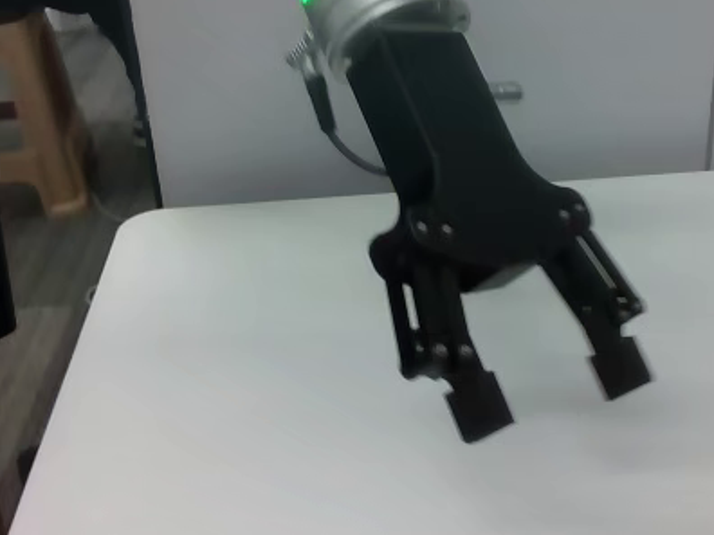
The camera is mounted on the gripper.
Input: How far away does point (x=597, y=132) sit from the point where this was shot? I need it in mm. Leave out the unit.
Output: 748
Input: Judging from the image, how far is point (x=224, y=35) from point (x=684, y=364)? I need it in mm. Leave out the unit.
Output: 366
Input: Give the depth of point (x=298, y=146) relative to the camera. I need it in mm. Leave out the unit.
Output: 758
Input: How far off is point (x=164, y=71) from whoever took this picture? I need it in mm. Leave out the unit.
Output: 733
